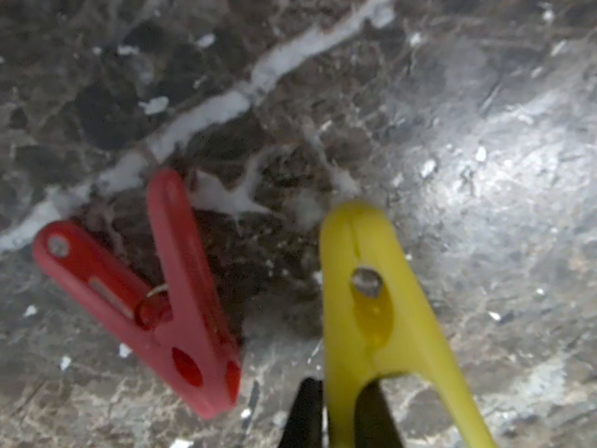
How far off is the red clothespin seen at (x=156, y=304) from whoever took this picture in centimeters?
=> 10.0
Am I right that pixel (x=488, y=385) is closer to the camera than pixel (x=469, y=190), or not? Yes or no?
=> No.
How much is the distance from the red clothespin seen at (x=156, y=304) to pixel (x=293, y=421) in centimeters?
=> 3.8
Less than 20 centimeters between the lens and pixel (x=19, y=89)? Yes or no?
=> Yes.
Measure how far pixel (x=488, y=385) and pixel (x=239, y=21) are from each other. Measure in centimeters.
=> 10.8
